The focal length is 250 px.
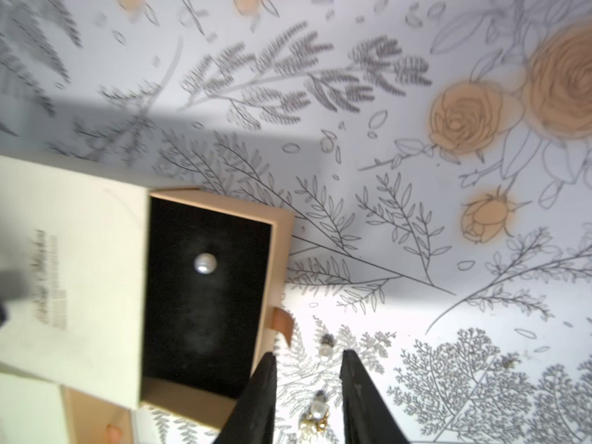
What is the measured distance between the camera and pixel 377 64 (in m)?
0.10

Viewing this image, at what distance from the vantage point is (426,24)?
0.305 ft

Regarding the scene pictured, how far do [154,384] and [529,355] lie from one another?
0.17 meters

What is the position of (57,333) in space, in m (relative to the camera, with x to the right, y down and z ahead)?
(-0.101, 0.044, 0.109)

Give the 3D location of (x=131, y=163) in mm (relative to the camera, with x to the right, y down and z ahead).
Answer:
(-83, -27, 130)

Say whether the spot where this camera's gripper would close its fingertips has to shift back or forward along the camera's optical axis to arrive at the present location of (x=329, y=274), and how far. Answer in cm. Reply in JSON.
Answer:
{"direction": "forward", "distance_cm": 2.2}

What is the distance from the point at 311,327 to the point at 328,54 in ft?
0.38

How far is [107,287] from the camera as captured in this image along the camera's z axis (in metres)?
0.10

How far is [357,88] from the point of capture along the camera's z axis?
102 millimetres

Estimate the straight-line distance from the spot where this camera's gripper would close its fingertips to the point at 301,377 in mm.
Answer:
42

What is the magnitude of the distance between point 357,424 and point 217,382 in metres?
0.07

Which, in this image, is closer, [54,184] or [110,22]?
[54,184]

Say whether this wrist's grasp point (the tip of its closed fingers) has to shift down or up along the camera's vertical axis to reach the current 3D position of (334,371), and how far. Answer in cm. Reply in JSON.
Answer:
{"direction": "down", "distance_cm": 1.9}

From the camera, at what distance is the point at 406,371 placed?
0.12 m

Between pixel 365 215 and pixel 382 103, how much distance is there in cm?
4.3

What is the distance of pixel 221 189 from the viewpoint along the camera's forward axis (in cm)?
12.2

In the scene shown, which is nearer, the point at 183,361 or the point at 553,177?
the point at 553,177

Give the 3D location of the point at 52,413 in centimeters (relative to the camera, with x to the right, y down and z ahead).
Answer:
(-11.2, 8.2, 11.8)

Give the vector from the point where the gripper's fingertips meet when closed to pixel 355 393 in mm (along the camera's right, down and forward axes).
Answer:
(13, -3, -21)

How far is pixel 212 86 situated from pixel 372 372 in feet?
0.48

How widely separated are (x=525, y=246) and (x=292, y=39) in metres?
0.12

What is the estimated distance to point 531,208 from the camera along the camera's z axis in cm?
9.5

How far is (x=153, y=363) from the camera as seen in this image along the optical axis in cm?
12.0

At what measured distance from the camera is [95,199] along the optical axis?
0.10 metres
